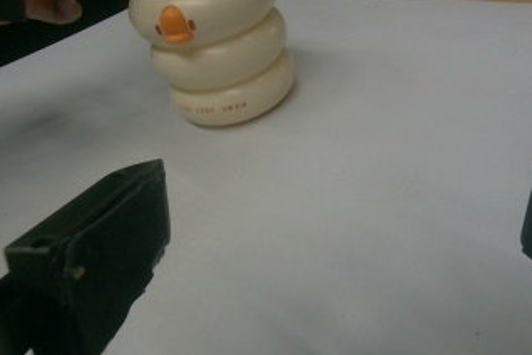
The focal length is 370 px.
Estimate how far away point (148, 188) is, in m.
0.077
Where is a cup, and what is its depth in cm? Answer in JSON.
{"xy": [209, 24], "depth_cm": 21.9}
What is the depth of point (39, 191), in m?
0.262
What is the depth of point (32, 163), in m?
0.292
